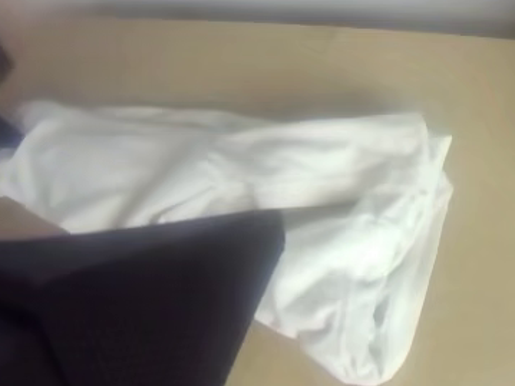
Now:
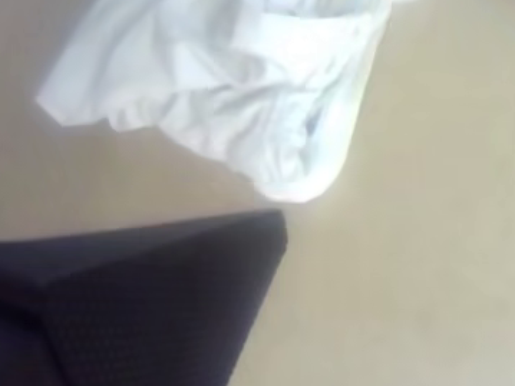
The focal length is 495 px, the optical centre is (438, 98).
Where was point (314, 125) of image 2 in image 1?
[383, 316]
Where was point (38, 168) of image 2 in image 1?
hidden
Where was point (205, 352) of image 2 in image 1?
on the gripper
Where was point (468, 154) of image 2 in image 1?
out of view
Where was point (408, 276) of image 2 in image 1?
out of view
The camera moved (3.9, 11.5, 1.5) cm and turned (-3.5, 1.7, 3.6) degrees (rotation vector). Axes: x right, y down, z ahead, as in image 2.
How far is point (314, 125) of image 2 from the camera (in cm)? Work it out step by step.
Same point in image 1: (383, 316)
Lens distortion: too large to triangulate
Depth ≈ 30.2 cm
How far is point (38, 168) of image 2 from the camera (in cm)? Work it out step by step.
Same point in image 1: hidden, so can't triangulate
Depth ≈ 33.4 cm
